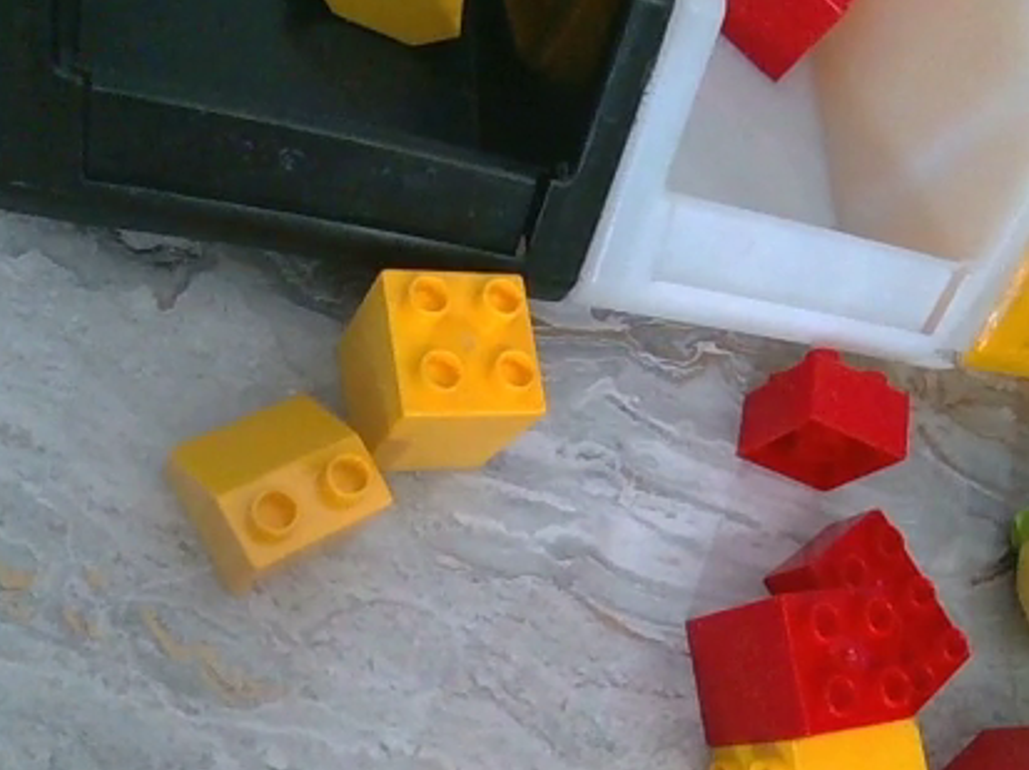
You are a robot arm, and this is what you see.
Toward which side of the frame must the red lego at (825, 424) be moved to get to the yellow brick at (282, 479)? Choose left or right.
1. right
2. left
2
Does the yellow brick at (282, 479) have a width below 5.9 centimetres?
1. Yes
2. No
1
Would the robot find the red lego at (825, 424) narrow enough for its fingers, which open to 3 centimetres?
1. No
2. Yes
1
